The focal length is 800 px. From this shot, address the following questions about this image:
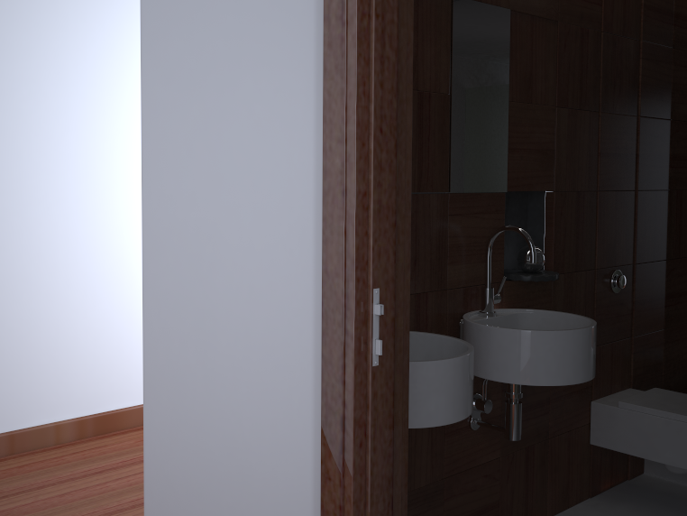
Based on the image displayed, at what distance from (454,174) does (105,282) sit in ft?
7.05

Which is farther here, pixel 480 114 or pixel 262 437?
pixel 480 114

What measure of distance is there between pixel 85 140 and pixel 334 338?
287 cm

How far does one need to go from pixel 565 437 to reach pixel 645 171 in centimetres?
120

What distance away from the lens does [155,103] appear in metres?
1.91

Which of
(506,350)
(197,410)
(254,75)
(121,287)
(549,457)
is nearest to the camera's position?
(254,75)

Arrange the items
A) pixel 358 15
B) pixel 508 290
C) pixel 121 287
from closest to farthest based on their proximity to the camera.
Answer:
pixel 358 15 → pixel 508 290 → pixel 121 287

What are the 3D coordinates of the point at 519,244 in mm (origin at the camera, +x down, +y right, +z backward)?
(-52, 681, -3140)

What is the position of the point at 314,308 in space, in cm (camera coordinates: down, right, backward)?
(10, -6, -154)

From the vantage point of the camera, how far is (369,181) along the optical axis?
139 centimetres

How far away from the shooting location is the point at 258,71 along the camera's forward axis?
1.62 metres

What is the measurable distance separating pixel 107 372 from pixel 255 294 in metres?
2.68

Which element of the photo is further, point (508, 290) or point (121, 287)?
point (121, 287)

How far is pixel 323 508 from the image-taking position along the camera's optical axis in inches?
58.0

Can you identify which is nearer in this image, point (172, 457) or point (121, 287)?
point (172, 457)

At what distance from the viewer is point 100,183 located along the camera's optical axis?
13.0 feet

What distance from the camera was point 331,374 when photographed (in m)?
1.44

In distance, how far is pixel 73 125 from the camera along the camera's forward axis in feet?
12.6

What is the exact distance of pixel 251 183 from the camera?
5.43 feet

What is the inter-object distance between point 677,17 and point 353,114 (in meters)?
2.82

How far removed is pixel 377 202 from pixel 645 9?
257cm

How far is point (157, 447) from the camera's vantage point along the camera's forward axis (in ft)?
6.55

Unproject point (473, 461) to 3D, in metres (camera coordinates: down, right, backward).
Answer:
(0.70, 0.45, -2.83)
